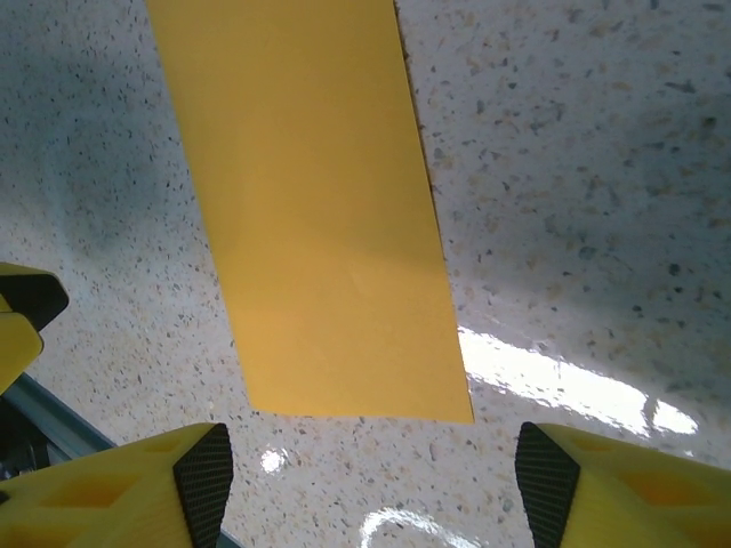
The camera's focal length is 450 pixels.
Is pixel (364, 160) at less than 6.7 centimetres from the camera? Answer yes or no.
No
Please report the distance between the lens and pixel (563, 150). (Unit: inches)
4.1 inches
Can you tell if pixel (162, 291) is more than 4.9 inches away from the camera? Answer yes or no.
Yes
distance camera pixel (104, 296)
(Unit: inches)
9.7 inches
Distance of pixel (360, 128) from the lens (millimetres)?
133 millimetres
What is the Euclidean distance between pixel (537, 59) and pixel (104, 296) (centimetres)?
24.3 centimetres
